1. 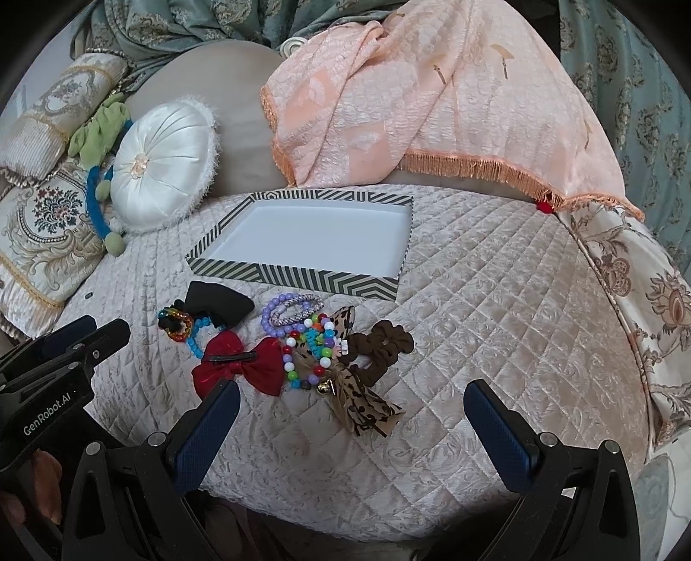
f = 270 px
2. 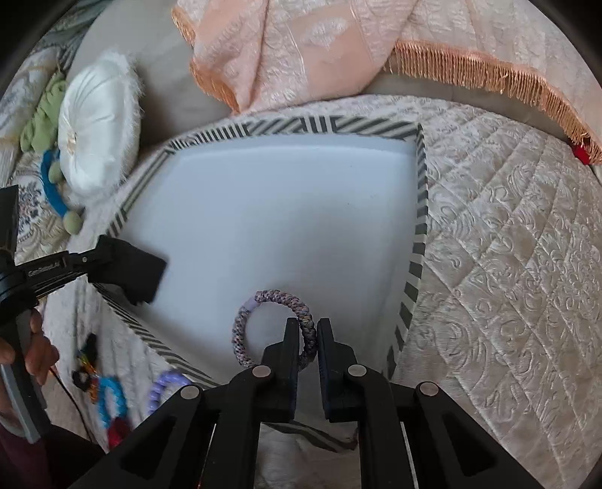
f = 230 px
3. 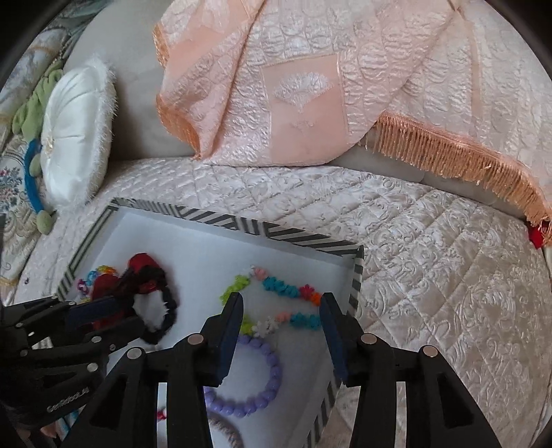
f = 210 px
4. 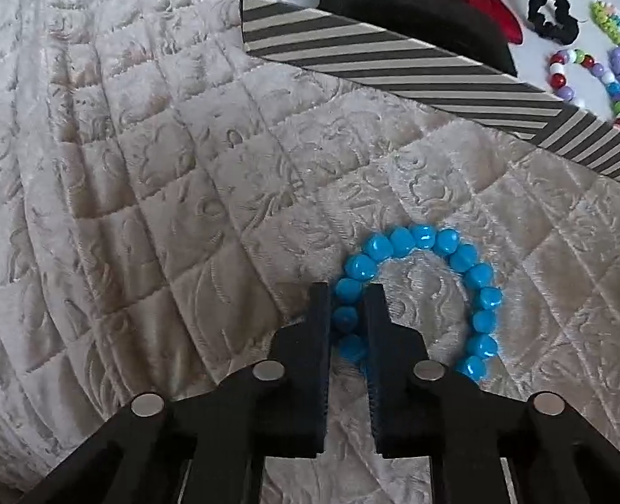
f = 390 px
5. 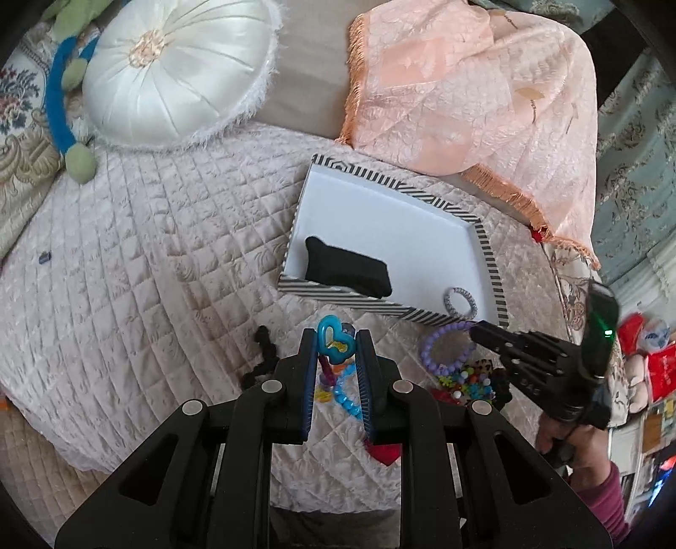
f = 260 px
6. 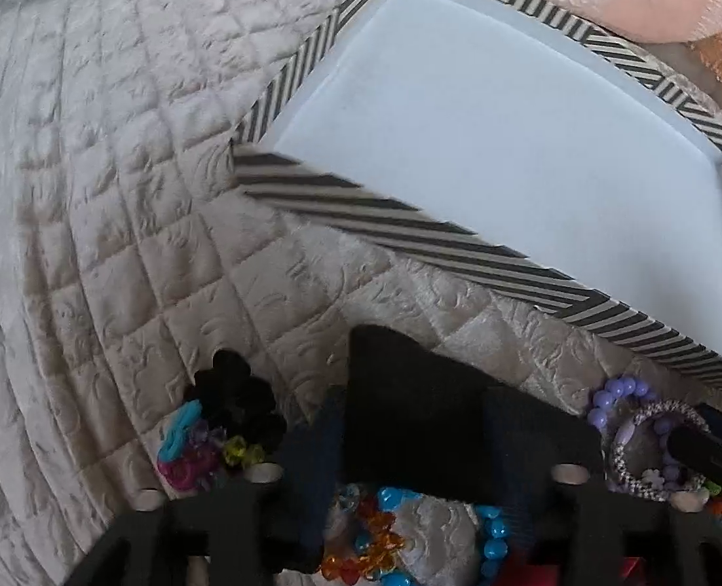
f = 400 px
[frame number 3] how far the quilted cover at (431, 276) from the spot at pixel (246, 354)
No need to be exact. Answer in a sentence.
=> The segment joining the quilted cover at (431, 276) and the spot at pixel (246, 354) has a length of 18 cm.
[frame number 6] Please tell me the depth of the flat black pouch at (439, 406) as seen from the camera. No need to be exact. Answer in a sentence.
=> Seen from the camera, the flat black pouch at (439, 406) lies at a depth of 11 cm.
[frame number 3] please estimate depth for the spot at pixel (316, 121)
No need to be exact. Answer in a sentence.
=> Looking through the camera, the spot at pixel (316, 121) is about 21 cm away.
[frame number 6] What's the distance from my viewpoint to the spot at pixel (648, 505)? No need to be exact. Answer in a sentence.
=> The spot at pixel (648, 505) lies at roughly 6 cm from the camera.
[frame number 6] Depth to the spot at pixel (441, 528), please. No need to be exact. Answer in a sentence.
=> The spot at pixel (441, 528) sits 13 cm from the camera.
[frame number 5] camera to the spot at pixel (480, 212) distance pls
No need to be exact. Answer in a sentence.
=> The camera depth at the spot at pixel (480, 212) is 53 cm.
